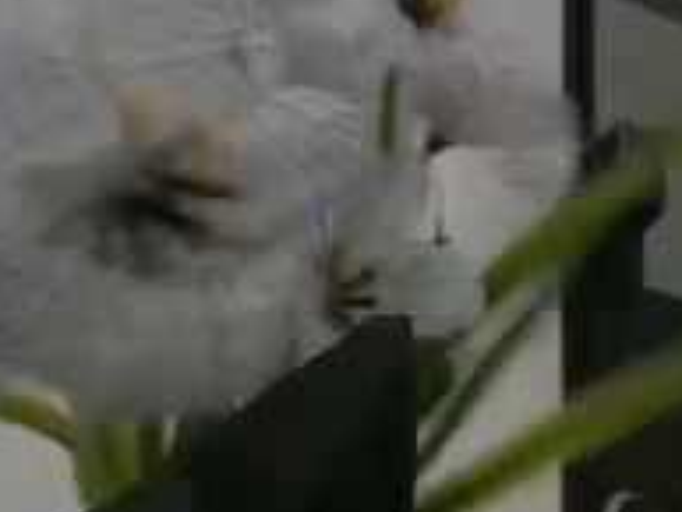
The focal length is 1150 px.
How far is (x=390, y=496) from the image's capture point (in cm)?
9.8

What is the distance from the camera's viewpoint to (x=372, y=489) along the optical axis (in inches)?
3.57

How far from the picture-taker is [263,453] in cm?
7.7

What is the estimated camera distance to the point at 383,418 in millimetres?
92

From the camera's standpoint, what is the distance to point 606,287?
0.53 metres

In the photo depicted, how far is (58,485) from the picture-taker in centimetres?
42.0

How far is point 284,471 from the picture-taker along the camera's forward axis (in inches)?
2.95

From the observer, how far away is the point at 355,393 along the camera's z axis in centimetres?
8.7
